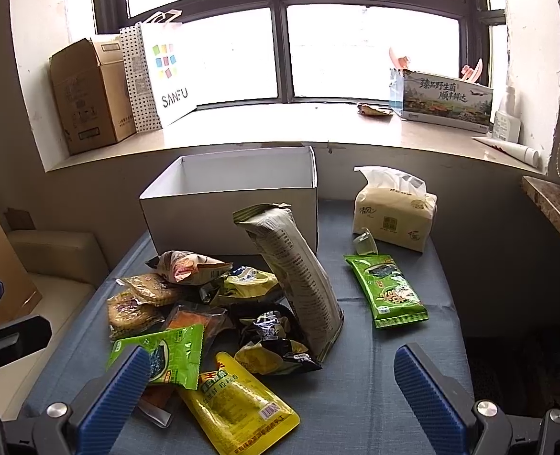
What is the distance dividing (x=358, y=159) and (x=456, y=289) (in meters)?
0.462

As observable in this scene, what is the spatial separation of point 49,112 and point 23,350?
1046 mm

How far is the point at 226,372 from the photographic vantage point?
280 millimetres

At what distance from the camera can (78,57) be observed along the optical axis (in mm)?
662

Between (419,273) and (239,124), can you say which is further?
(239,124)

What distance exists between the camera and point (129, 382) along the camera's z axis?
83 mm

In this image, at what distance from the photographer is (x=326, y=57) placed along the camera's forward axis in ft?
3.236

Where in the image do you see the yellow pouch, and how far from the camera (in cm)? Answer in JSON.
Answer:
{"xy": [238, 407], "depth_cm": 25.1}

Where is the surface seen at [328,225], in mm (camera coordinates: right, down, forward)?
(92, -5, 559)

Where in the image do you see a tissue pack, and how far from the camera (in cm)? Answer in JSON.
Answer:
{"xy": [394, 214], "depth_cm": 46.3}

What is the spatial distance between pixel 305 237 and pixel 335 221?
0.402 feet

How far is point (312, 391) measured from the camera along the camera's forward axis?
11.10 inches

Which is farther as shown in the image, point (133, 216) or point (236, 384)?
point (133, 216)

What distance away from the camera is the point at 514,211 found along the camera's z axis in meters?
0.544

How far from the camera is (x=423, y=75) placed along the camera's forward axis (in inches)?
27.80

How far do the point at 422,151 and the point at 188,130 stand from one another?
626 mm

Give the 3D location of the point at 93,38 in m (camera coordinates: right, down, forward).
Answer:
(-0.565, -0.622, 0.645)

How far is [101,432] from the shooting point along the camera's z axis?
5.9 cm

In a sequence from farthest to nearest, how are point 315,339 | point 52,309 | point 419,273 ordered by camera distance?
point 52,309 → point 419,273 → point 315,339

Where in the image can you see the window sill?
[274, 133]
